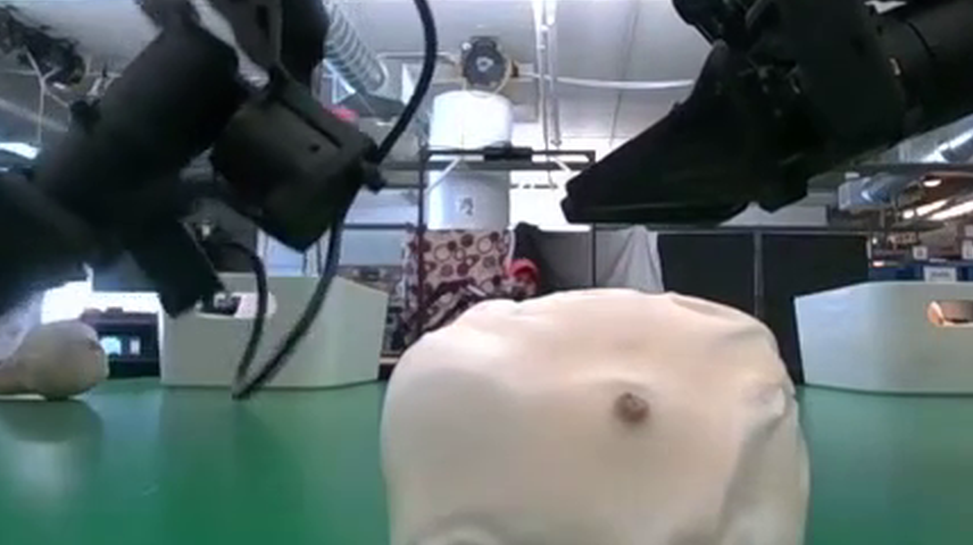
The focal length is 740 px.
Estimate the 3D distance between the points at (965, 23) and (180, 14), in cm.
37.9
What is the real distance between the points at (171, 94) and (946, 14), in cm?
36.4
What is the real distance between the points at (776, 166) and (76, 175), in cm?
32.7
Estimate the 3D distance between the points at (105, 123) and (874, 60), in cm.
35.0
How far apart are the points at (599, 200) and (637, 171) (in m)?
0.02
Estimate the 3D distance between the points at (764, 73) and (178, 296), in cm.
30.8
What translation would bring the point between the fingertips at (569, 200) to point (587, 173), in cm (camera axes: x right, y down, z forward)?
0.7, -0.9, -2.3
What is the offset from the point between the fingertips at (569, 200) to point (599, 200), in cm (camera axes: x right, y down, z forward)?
1.1, 0.2, -2.3
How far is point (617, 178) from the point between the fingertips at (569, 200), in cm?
3.2
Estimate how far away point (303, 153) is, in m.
0.38
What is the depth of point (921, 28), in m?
0.30
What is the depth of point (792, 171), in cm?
31.7
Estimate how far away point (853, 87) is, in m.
0.23
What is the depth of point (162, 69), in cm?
37.6
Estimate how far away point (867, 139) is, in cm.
22.9
